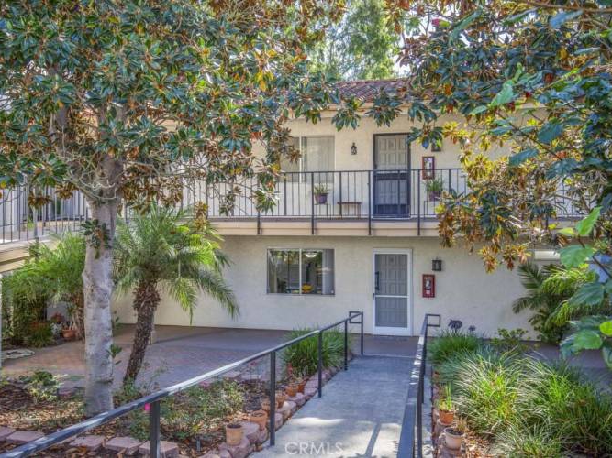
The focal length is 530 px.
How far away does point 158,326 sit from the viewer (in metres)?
15.6

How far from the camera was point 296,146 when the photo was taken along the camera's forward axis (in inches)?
589

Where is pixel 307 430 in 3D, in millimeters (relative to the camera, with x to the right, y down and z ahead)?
(24, 2455, 6432)

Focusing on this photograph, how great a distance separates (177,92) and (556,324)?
10061 millimetres

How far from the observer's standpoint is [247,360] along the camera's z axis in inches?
213

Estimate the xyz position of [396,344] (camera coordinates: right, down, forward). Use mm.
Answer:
(2216, 2829, 12856)

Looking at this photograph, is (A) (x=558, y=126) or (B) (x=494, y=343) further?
(B) (x=494, y=343)

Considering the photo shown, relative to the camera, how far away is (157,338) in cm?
1391

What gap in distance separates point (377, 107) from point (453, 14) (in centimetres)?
154

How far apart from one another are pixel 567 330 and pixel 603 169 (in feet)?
34.2

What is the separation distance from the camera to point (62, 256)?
1083 centimetres

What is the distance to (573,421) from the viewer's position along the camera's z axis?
17.5 feet

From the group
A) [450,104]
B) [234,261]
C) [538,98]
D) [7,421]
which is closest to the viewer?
[538,98]

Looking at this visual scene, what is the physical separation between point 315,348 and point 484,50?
559 centimetres

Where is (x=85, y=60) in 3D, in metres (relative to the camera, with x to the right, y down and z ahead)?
(-2.42, -1.85, 5.90)

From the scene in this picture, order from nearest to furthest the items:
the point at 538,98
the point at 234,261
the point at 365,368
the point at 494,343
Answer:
the point at 538,98 < the point at 494,343 < the point at 365,368 < the point at 234,261

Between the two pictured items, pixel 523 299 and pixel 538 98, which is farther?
pixel 523 299

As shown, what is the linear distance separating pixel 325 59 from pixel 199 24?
1805 cm

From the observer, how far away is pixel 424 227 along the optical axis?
12122 mm

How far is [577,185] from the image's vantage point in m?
6.38

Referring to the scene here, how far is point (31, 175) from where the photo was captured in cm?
522

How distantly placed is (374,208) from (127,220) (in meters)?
6.57
